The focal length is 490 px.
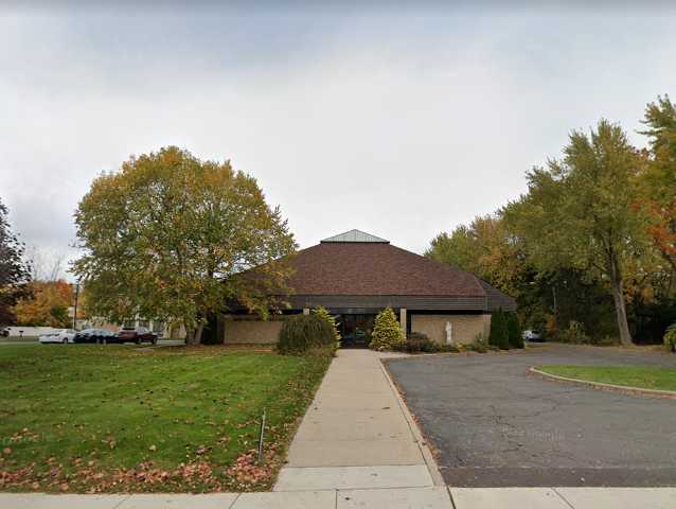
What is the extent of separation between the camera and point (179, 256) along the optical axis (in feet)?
93.2

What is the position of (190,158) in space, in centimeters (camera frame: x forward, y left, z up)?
(3127, 937, 608)

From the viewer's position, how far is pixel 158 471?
6414mm

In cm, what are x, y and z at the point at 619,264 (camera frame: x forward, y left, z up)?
(3906, -2227, -80)

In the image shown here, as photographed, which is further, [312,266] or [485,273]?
[485,273]

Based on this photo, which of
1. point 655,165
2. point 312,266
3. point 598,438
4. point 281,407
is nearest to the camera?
point 598,438

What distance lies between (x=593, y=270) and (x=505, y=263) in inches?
428

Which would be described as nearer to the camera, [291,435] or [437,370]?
[291,435]

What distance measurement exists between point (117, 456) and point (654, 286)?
49.4m

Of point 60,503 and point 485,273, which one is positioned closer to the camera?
point 60,503

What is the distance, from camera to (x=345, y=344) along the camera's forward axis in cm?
3434

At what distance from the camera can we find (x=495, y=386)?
14477mm

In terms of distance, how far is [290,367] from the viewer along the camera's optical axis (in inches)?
703

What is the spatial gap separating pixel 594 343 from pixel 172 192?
1480 inches

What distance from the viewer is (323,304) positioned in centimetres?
3362

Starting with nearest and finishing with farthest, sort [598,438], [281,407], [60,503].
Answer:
[60,503], [598,438], [281,407]

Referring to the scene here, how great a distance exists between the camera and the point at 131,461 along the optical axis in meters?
6.79

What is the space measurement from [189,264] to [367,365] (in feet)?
42.8

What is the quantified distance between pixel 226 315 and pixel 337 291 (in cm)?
815

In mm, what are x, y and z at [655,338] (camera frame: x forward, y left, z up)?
(45531, -29288, -7774)

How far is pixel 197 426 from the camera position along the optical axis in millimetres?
8539

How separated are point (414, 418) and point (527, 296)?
4855cm

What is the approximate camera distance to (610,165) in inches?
1453
